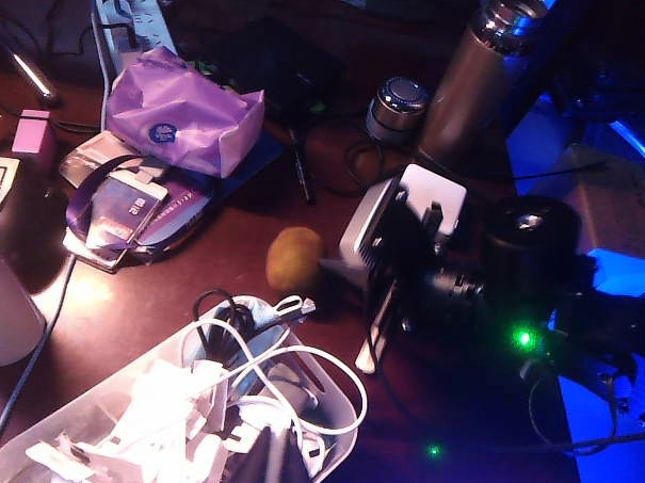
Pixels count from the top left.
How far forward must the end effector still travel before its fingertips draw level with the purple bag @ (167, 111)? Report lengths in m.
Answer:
0.421
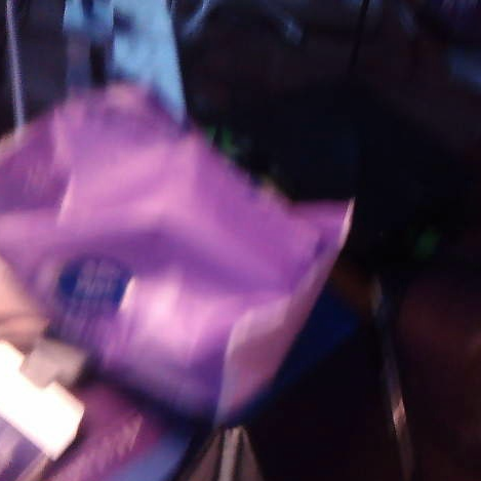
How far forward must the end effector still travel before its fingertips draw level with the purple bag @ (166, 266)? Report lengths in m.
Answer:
0.087
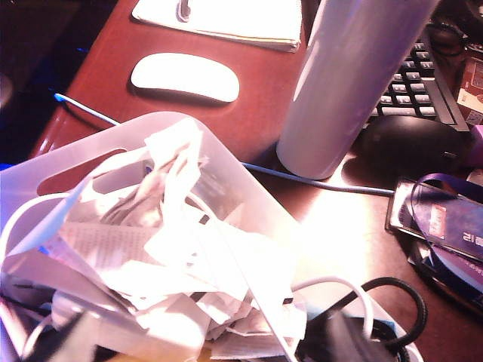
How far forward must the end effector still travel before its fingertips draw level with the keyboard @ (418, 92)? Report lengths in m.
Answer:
0.311
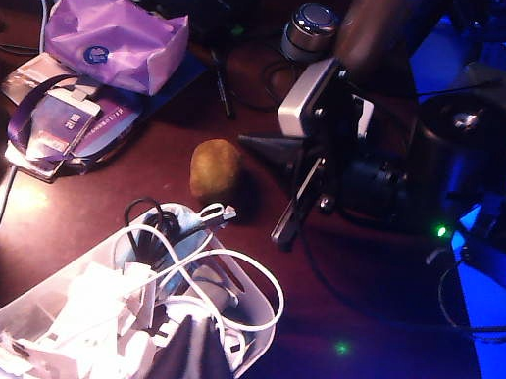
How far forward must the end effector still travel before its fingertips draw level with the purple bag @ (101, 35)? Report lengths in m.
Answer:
0.421
